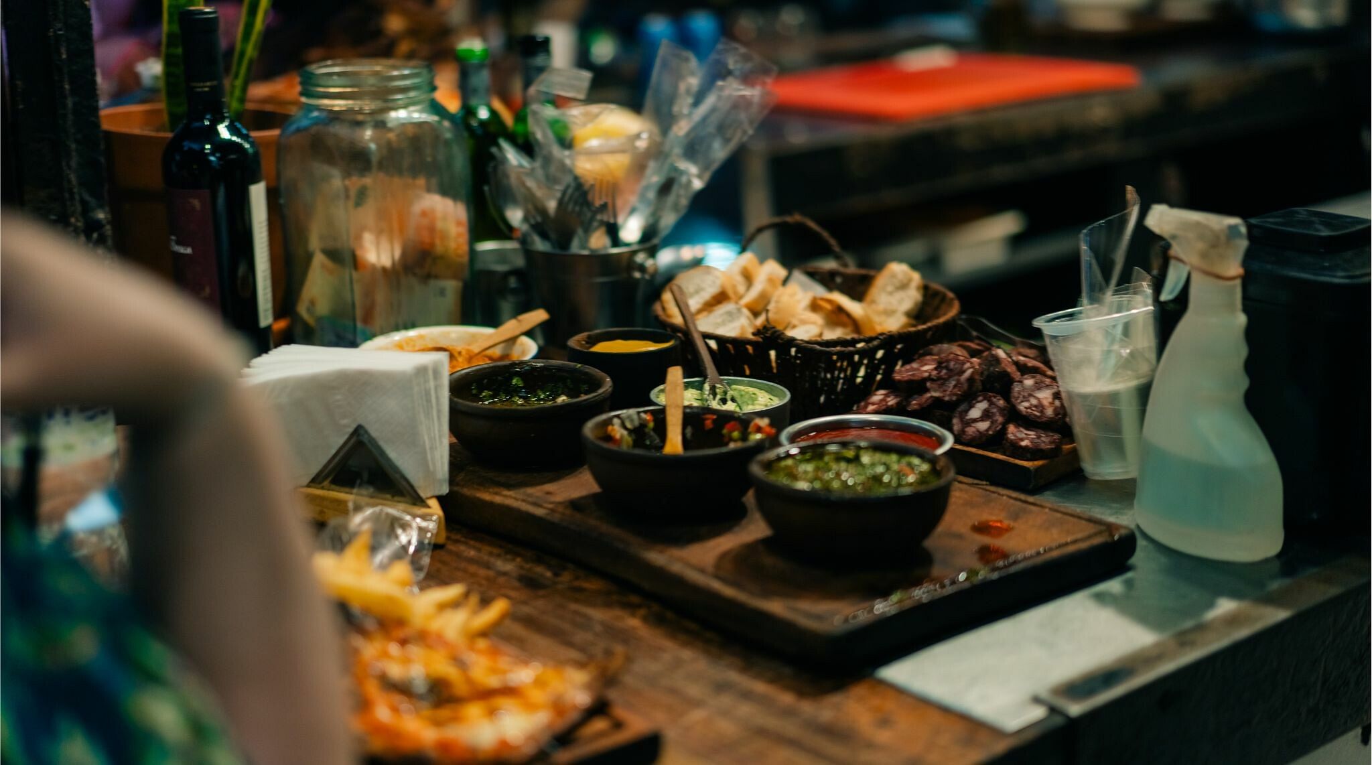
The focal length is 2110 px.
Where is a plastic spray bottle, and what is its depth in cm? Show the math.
Position in the image: (1206, 407)
Edges: (1198, 213), (1214, 558)
Span in pixels = sqrt((1214 - 1198)^2 + (558 - 213)^2) = 345 px
Real span: about 25.0 cm
Distance = focal length * real span / span in pixels = 2110 * 25.0 / 345 = 152.9 cm
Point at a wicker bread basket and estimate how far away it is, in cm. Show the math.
Position in the image: (826, 358)
Edges: (687, 347), (952, 328)
Span in pixels = sqrt((952 - 687)^2 + (347 - 328)^2) = 266 px
Real span: about 22.0 cm
Distance = focal length * real span / span in pixels = 2110 * 22.0 / 266 = 174.5 cm
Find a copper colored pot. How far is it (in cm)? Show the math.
Position in the image: (150, 193)
Edges: (106, 166), (279, 213)
Span in pixels = sqrt((279 - 106)^2 + (213 - 166)^2) = 179 px
Real span: about 16.2 cm
Distance = focal length * real span / span in pixels = 2110 * 16.2 / 179 = 191.0 cm
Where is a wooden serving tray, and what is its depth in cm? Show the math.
Position in the image: (792, 589)
Edges: (451, 522), (1116, 567)
Span in pixels = sqrt((1116 - 451)^2 + (567 - 522)^2) = 667 px
Real span: about 46.9 cm
Distance = focal length * real span / span in pixels = 2110 * 46.9 / 667 = 148.4 cm
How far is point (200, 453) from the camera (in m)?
1.130
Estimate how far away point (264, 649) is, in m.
1.152
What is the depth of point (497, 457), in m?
1.653
